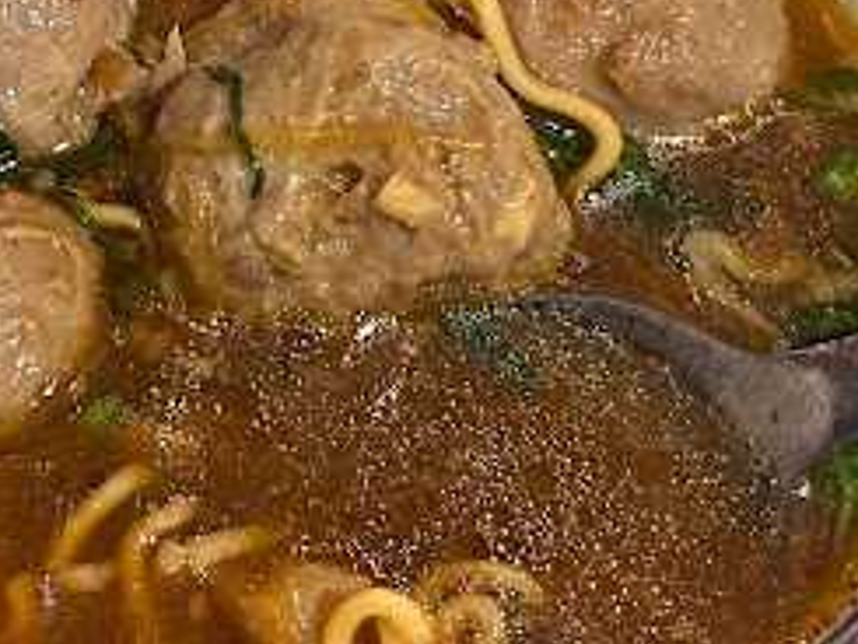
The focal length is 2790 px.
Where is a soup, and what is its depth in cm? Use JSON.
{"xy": [313, 313], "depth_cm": 32.3}
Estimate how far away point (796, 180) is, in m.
0.331
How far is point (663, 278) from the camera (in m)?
0.328
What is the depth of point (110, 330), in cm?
32.6
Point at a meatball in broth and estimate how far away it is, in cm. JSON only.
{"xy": [348, 155], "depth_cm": 31.8}
